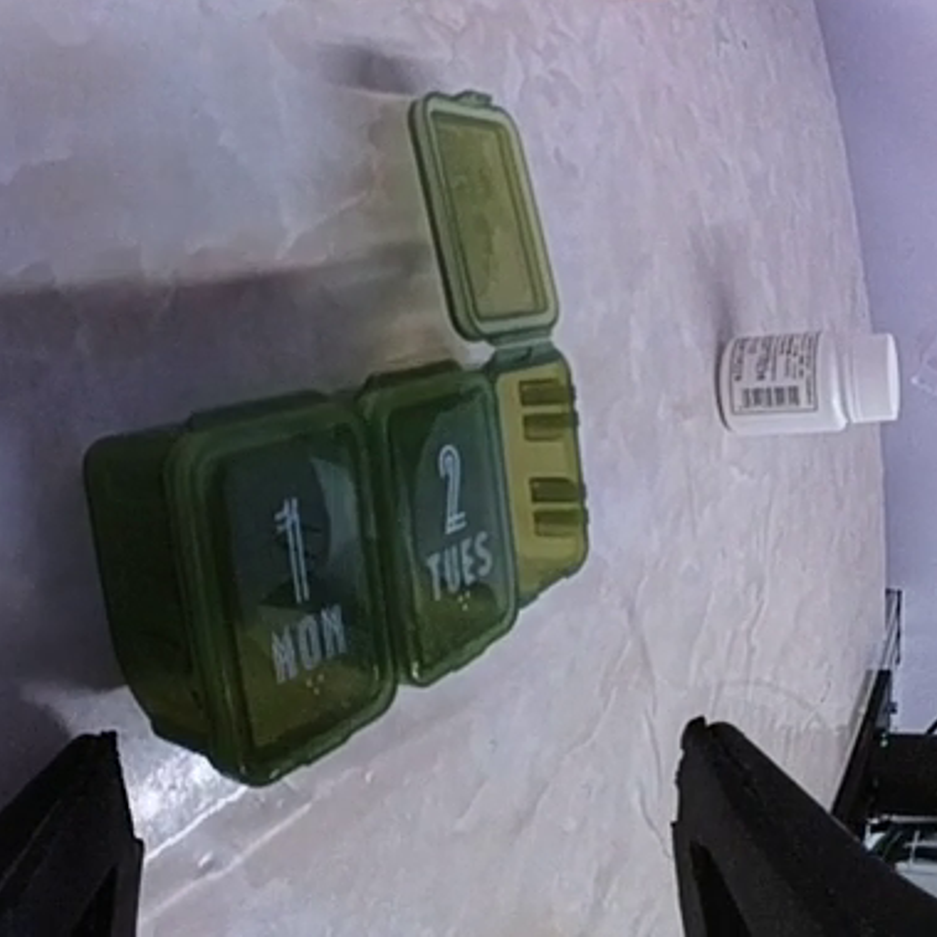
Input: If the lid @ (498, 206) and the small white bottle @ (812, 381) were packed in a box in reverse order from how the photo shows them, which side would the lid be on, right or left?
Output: right
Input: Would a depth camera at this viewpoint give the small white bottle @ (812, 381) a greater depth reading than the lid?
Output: yes
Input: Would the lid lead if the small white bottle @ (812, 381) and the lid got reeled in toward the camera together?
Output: yes
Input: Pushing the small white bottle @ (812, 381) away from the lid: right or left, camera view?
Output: right
